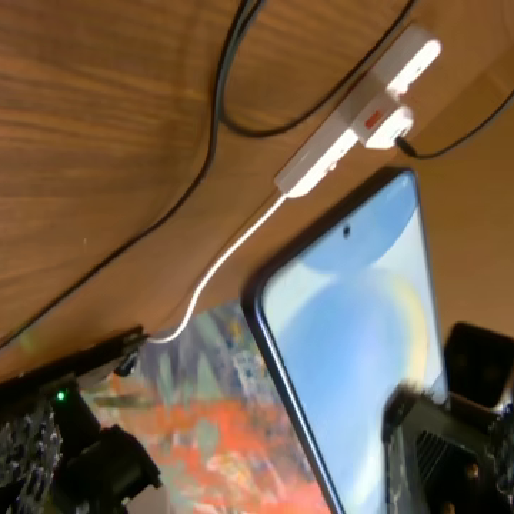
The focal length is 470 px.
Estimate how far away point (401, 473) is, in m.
0.176
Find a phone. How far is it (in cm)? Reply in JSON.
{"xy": [339, 301], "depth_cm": 14.1}
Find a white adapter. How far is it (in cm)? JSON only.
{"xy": [371, 119], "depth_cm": 42.6}
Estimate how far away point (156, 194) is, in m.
0.352
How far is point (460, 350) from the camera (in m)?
0.269
